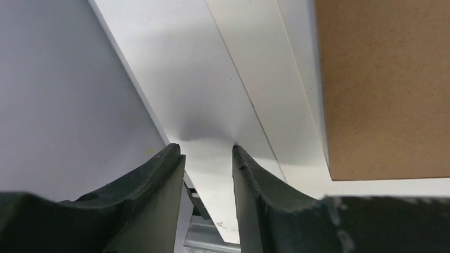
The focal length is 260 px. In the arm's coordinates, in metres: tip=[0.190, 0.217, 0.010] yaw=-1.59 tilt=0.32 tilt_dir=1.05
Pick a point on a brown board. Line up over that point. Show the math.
Brown board: pixel (393, 16)
Where the gripper would land: (209, 141)
Offset right in the picture ~ 0.065 m
Offset up in the picture ~ 0.081 m
Picture right, in the arm's axes = (cos(yaw), sin(yaw)) = (cos(-1.59), sin(-1.59)) = (-0.019, -1.000)
Picture up, in the arm's axes = (-sin(yaw), cos(yaw)) = (1.000, -0.019)
Move = offset right * picture right + offset up * picture up = 0.065 * (-0.019, -1.000) + 0.081 * (1.000, -0.019) = (0.080, -0.067) m
Target = tip + move = (0.190, 0.217) + (0.080, -0.067) = (0.270, 0.150) m
Distance to move = sqrt(0.080**2 + (-0.067)**2) = 0.104 m
Already lined up (within 0.02 m)? 0.104 >= 0.02, so no
